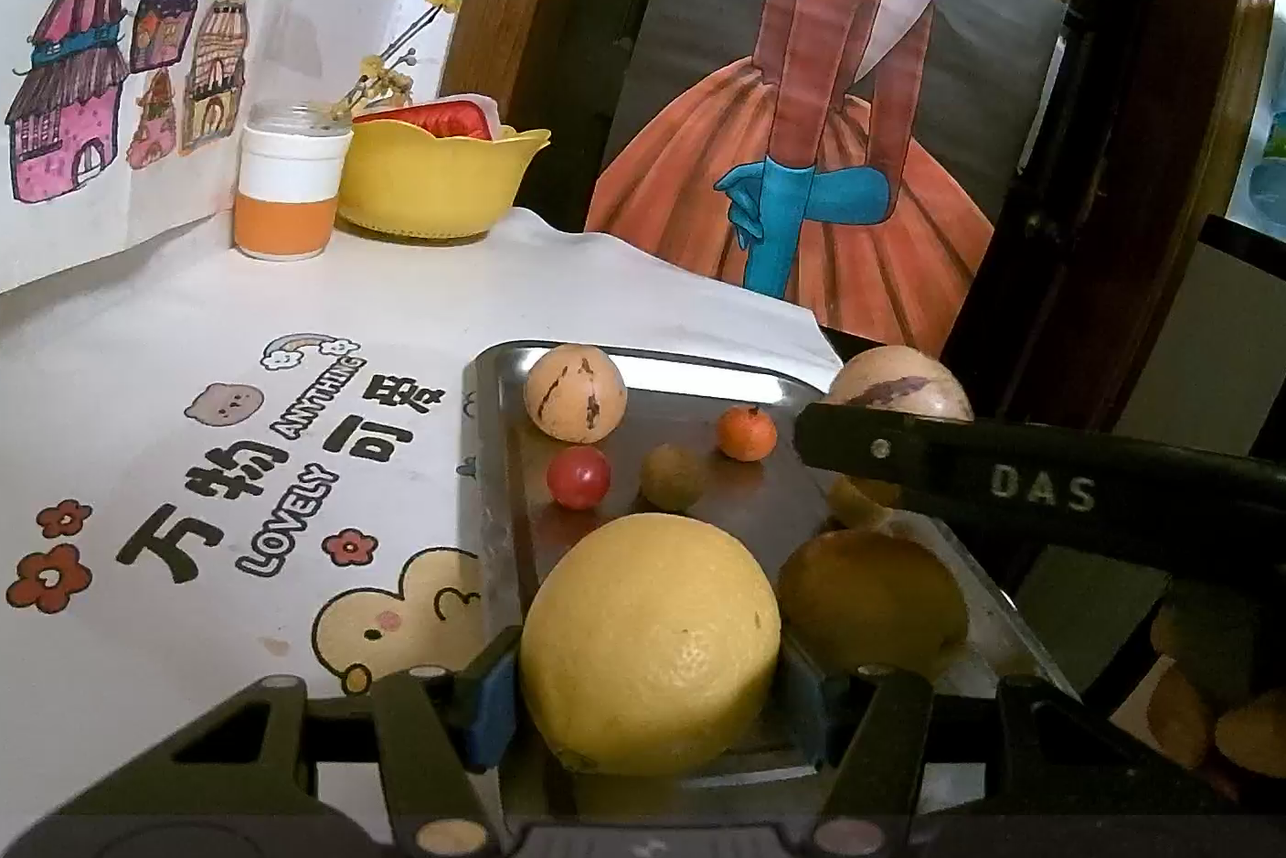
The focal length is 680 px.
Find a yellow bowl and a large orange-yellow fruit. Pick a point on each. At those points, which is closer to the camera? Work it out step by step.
Yellow bowl: pixel (408, 182), depth ≈ 45.5 cm
Large orange-yellow fruit: pixel (652, 636), depth ≈ 11.9 cm
Depths: 11.9 < 45.5
Closer to the camera: large orange-yellow fruit
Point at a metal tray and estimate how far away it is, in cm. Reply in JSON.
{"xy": [773, 504], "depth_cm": 30.1}
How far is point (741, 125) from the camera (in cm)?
81.9
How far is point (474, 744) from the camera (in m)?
0.100
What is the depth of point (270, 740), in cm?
7.4
